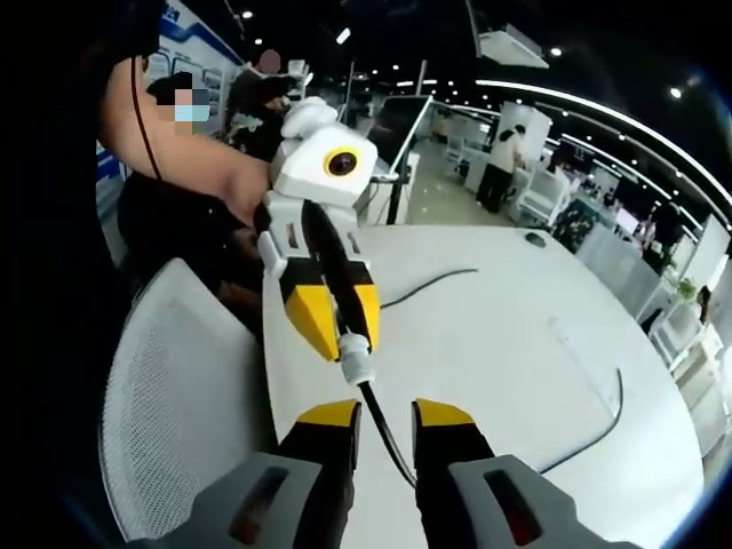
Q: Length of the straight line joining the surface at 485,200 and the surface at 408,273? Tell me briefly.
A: Best guess: 3473 millimeters.
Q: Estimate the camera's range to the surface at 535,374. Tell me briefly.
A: About 352 millimeters from the camera.
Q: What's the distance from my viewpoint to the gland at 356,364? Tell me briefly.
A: I'd say 123 millimeters.
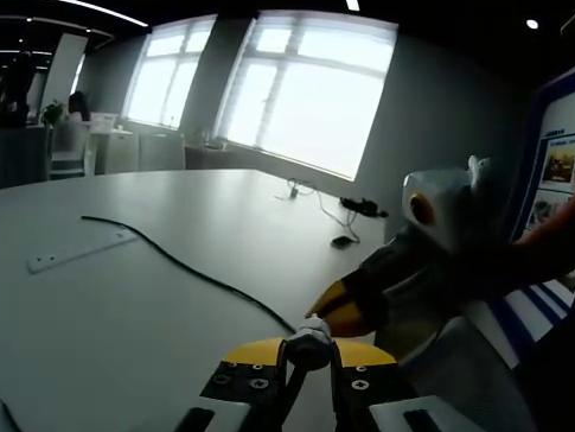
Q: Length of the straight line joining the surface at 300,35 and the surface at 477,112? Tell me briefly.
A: Best guess: 2111 millimeters.
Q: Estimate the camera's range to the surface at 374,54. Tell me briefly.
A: About 2113 millimeters from the camera.
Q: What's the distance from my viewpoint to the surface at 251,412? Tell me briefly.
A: I'd say 59 millimeters.
